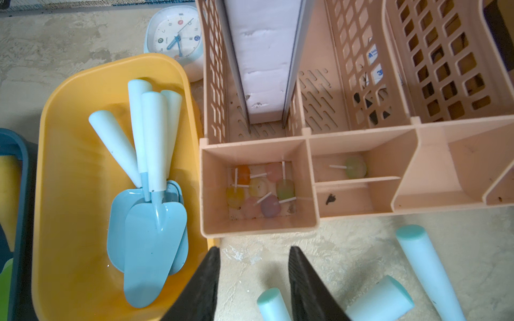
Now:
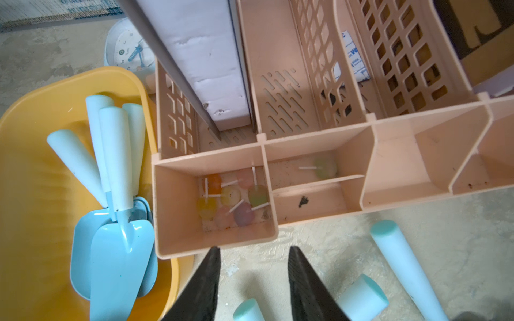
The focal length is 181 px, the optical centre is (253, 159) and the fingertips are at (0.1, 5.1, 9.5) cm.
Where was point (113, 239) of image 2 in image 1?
[146, 217]
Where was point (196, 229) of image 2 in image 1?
[224, 216]
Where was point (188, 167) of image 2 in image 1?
[227, 155]
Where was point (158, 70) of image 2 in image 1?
[206, 59]
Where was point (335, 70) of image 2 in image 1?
[376, 73]
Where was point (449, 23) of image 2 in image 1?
[499, 34]
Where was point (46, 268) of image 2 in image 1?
[83, 238]
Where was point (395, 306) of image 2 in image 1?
[415, 310]
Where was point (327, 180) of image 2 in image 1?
[358, 180]
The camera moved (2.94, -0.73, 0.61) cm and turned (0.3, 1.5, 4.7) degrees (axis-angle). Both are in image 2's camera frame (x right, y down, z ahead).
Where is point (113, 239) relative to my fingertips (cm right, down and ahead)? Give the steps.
Same point in image 1: (146, 217)
Lens distortion: small
With the camera's turn undone = (146, 217) rotated by (-0.3, -1.5, -4.7) degrees = (145, 228)
Parallax in x = 145 - 113 = 32 px
Pixels from centre = 145 - 253 = -108 px
Depth = (focal length × move right - pixels from centre × move ahead) / parallax = (181 × 2.94 - (-108) × 0.61) / 32 = (532.14 - (-65.88)) / 32 = 598.02 / 32 = 18.7 cm
Right of the camera ≈ -14.5 cm
Down from the camera ≈ 7.7 cm
Offset = (right, down, depth) - fingertips = (-14.5, 7.7, 18.7) - (0.1, 5.1, 9.5) = (-14.6, 2.6, 9.2) cm
Is that point where the fingertips would close? no
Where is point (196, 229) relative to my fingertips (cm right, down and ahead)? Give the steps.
Same point in image 1: (224, 216)
Lens distortion: small
With the camera's turn undone = (224, 216) rotated by (-0.3, -1.5, -4.7) degrees = (224, 220)
Parallax in x = 224 - 196 = 28 px
Pixels from centre = 224 - 253 = -29 px
Depth = (focal length × move right - pixels from centre × move ahead) / parallax = (181 × 2.94 - (-29) × 0.61) / 28 = (532.14 - (-17.69)) / 28 = 549.83 / 28 = 19.6 cm
Right of the camera ≈ -6.3 cm
Down from the camera ≈ 7.2 cm
Offset = (right, down, depth) - fingertips = (-6.3, 7.2, 19.6) - (0.1, 5.1, 9.5) = (-6.4, 2.1, 10.1) cm
Is that point where the fingertips would close? no
